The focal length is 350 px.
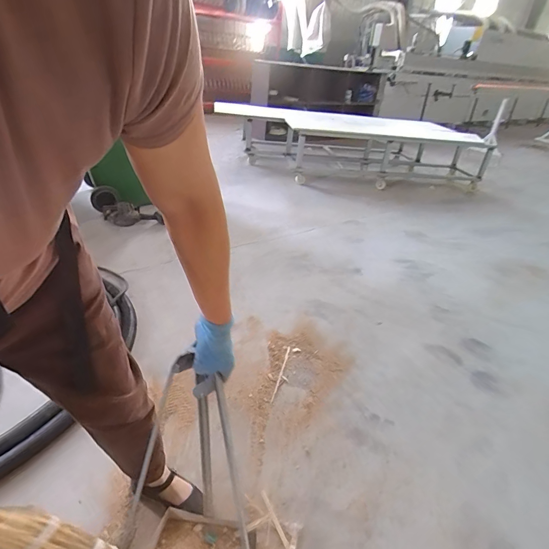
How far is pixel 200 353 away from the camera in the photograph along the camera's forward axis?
1.773 feet

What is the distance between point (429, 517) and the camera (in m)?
1.001

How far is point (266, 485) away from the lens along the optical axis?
40.83 inches

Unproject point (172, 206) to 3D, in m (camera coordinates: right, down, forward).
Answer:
(-0.124, -0.083, 0.422)

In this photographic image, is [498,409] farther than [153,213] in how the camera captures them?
No

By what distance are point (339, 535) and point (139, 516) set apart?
0.542 metres

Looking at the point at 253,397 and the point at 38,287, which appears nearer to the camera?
the point at 38,287

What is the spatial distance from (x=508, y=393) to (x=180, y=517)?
132.8 cm

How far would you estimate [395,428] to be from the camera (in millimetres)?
1216

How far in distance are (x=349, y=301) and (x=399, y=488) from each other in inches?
36.47

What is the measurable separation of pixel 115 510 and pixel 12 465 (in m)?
0.294

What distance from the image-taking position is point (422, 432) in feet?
4.010

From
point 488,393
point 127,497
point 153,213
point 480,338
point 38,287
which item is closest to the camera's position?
point 38,287

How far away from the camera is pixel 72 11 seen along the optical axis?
0.550ft

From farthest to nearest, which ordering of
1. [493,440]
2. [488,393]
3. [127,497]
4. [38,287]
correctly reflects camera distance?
[488,393] → [493,440] → [127,497] → [38,287]

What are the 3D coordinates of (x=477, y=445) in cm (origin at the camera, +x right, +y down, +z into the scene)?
(70.5, 59.7, 120.9)

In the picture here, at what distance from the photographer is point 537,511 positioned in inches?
41.72

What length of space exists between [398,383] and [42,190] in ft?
4.800

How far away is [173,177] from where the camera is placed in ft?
1.099

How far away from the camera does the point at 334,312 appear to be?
1.705m

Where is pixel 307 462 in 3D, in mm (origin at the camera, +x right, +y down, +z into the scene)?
(104, 585, 1081)

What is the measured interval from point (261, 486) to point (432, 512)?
1.663 ft

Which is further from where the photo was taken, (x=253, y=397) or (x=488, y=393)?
(x=488, y=393)
